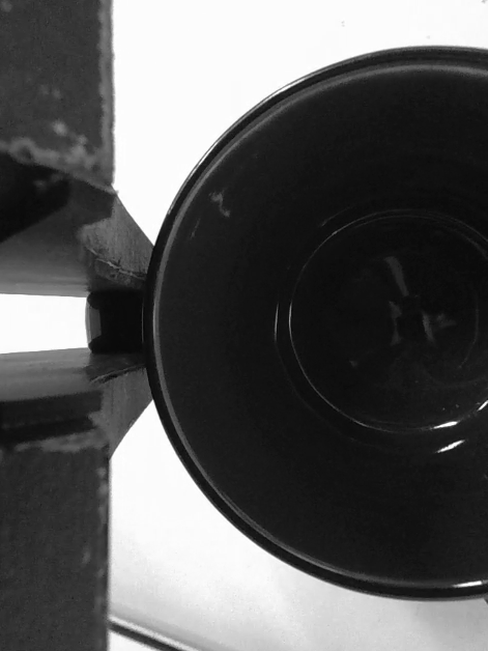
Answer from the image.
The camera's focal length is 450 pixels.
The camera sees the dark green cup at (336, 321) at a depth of 151 mm.
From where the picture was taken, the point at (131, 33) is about 204 mm away.
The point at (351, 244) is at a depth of 147 mm.
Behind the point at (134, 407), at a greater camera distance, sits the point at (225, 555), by 148 mm.
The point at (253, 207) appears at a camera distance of 112 mm.
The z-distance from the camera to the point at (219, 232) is 108 mm.
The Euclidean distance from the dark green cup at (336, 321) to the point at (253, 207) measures 56 mm.
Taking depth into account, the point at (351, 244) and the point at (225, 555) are 180 mm apart.
